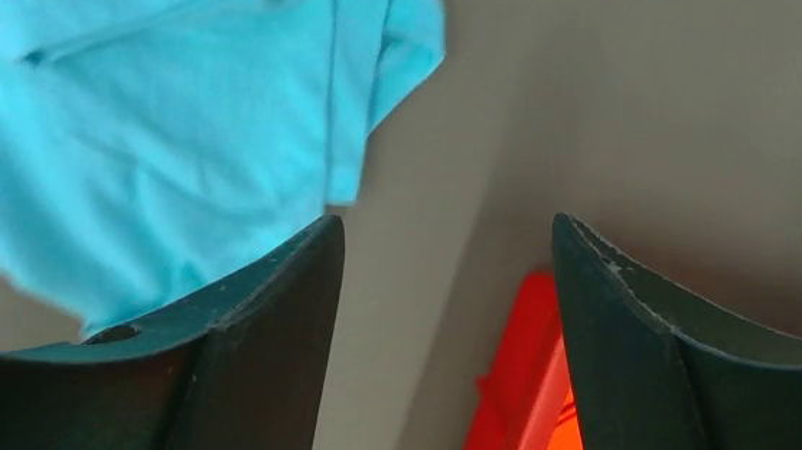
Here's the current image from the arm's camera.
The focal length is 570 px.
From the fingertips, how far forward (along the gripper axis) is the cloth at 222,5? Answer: 10.7cm
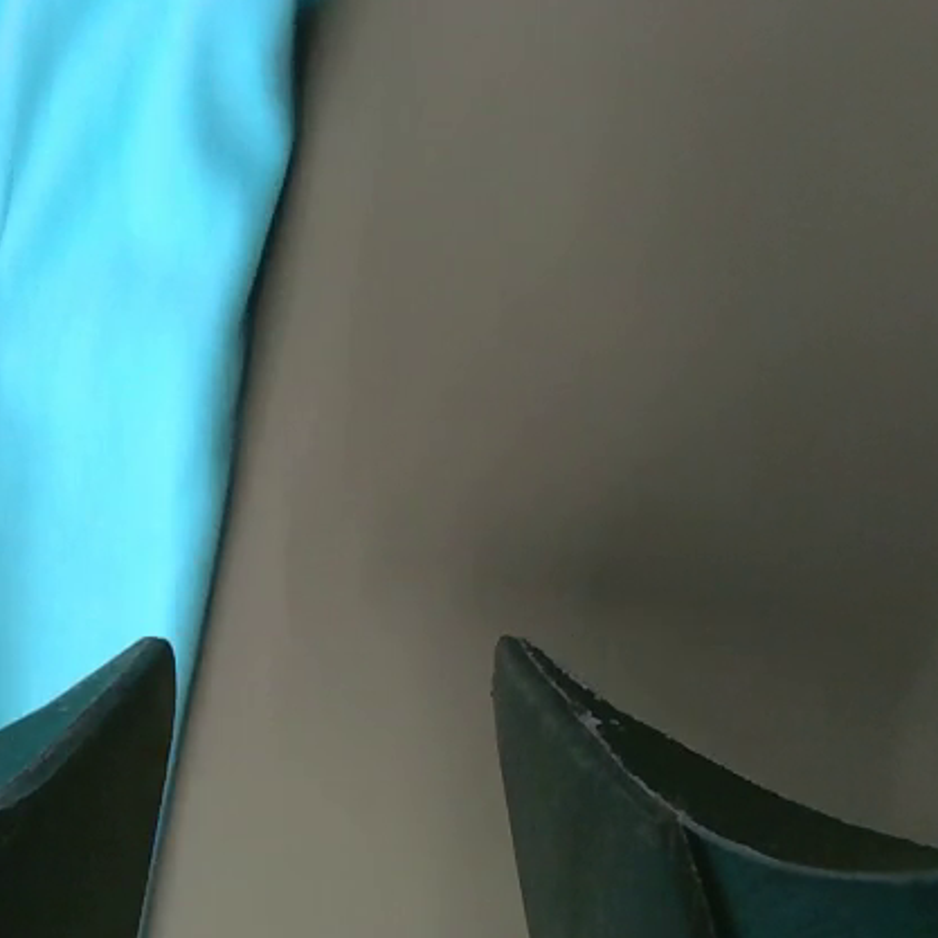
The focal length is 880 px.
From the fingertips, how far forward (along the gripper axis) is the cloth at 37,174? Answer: 12.4cm
